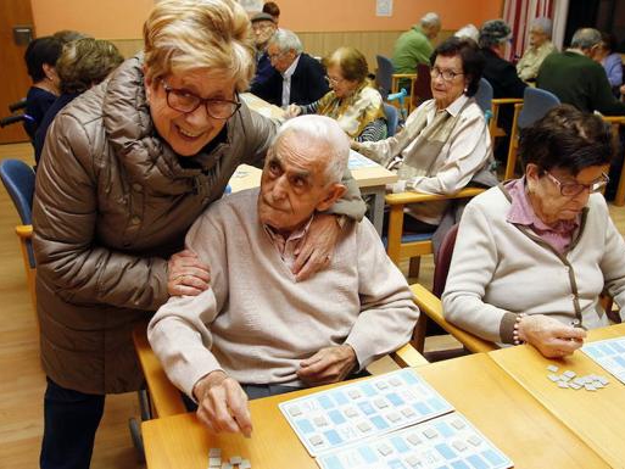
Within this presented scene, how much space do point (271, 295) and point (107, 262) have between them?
379 mm

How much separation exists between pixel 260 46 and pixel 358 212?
12.4 ft

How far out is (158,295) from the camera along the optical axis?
1.33 metres

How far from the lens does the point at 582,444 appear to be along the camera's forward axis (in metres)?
1.10

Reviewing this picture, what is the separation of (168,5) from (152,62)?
0.36 feet

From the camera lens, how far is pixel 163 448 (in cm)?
105

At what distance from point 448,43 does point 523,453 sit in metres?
2.25

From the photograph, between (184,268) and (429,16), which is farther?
(429,16)

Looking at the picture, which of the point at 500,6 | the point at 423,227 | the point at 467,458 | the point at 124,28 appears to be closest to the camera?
the point at 467,458

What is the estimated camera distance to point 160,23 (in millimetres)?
1099

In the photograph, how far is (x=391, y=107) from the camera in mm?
3590

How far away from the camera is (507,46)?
802 cm

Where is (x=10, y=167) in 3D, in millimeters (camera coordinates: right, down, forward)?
(-1187, -263, 2321)

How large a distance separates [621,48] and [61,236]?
7486mm

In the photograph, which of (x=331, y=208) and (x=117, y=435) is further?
(x=117, y=435)

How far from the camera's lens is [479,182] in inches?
110

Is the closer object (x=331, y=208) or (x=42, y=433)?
(x=331, y=208)

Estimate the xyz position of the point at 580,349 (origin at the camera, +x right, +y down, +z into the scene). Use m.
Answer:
(0.62, 0.26, 1.39)

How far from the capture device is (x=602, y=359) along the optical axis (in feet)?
4.44

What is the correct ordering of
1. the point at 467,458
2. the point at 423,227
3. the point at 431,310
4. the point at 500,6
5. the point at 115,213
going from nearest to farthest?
the point at 467,458 < the point at 115,213 < the point at 431,310 < the point at 423,227 < the point at 500,6

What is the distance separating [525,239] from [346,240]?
1.80 feet

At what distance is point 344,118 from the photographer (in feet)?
10.8

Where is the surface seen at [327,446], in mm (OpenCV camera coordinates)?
(26, 378, 1065)
